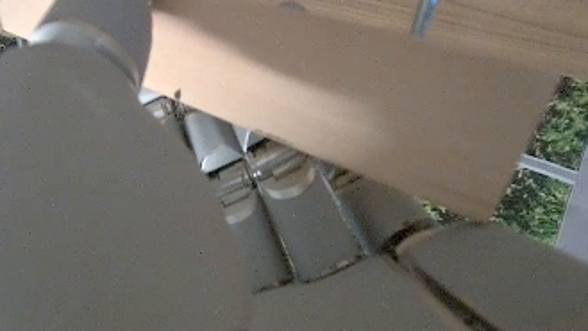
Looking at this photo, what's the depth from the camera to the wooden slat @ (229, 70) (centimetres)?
Maybe 11.2 centimetres.

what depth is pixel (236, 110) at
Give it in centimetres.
Roughly 11.5 centimetres from the viewpoint.

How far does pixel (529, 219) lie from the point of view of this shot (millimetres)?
I'd estimate 413 millimetres.

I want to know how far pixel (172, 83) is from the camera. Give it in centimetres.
The depth is 12.0 centimetres.

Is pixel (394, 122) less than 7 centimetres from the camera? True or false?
false

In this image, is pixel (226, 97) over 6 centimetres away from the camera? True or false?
true

